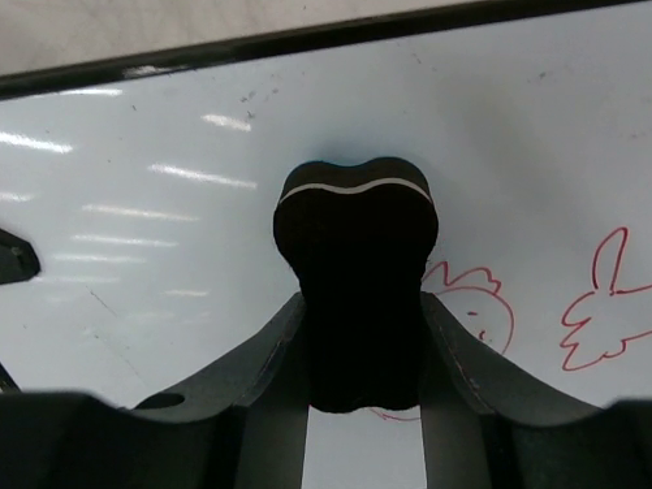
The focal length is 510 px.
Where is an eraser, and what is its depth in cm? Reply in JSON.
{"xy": [354, 241], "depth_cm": 12.7}
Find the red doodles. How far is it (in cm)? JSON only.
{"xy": [627, 299], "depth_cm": 19.4}
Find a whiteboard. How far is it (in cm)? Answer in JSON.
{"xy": [575, 124], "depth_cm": 15.3}
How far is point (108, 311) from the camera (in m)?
0.173
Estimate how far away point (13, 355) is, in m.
0.176
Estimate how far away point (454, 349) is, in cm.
9.9
